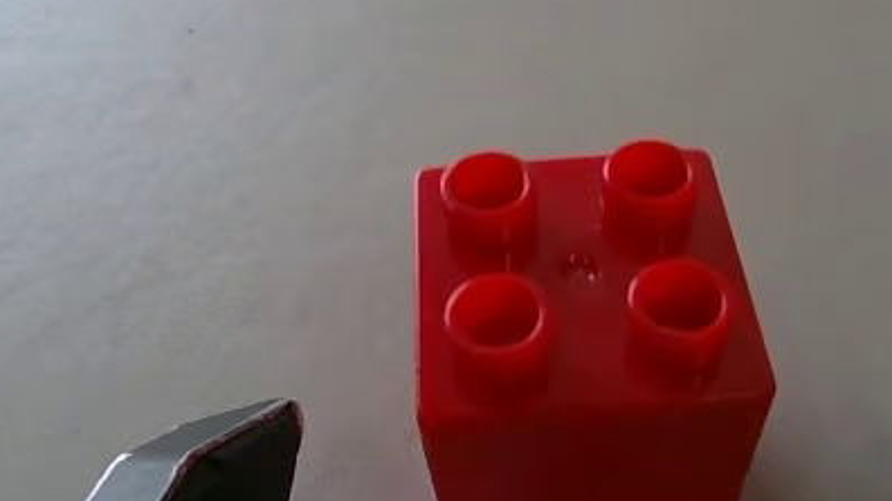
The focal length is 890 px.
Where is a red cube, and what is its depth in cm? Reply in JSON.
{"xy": [596, 371], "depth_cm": 8.1}
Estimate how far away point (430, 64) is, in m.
0.15
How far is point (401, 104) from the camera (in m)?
0.15
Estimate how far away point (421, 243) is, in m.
0.09
